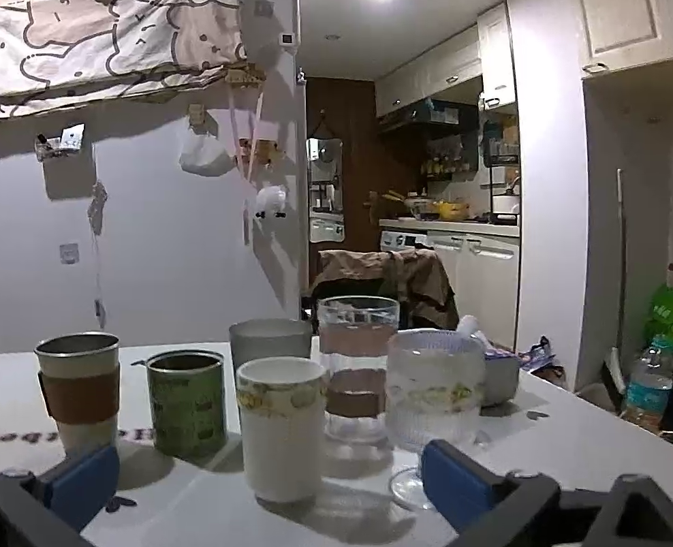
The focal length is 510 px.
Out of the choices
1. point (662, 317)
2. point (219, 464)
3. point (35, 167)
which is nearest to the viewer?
point (219, 464)

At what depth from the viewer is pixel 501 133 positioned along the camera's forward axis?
2.818 m

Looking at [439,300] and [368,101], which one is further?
[368,101]

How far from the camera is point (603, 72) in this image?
1494 millimetres

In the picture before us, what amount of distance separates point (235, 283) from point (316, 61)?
2.213 metres

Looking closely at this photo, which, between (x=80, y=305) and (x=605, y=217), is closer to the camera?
(x=80, y=305)

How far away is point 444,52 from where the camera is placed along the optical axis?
2648mm

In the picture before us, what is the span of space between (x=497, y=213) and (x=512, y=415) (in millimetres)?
1935

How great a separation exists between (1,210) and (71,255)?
0.253 m

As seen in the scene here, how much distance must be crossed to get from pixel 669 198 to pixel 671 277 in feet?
1.083

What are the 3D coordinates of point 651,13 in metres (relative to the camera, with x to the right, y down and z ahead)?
(1.020, -0.839, 1.223)

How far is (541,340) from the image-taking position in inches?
77.31

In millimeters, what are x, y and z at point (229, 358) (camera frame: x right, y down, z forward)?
(-157, 125, 729)

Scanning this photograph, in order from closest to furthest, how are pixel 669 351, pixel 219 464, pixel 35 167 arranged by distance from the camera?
pixel 219 464
pixel 35 167
pixel 669 351

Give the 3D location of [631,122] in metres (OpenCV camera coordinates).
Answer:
(1.169, -0.611, 1.692)

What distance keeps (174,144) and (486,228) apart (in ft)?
5.132

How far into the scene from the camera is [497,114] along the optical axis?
7.840 feet

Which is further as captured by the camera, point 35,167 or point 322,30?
point 322,30

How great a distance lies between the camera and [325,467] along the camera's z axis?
40.8 cm

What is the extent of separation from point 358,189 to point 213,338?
247.2 cm

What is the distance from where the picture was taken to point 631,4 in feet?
4.233

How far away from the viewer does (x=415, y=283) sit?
151.8 centimetres

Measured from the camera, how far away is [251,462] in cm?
35.0
